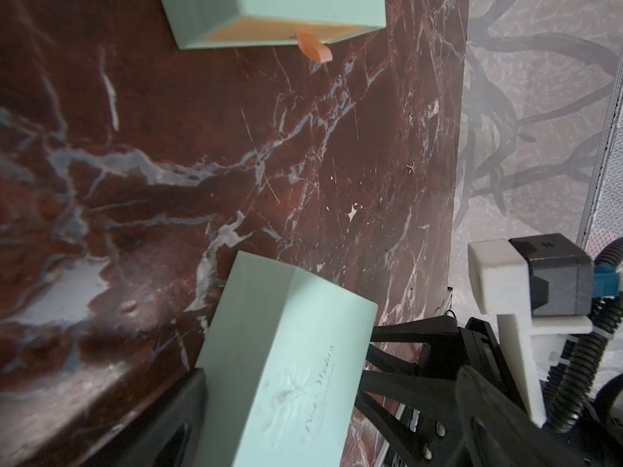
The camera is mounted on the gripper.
- Within 1.7 in, is the end effector aimed at the box near (282, 363)? (yes/no)
- Yes
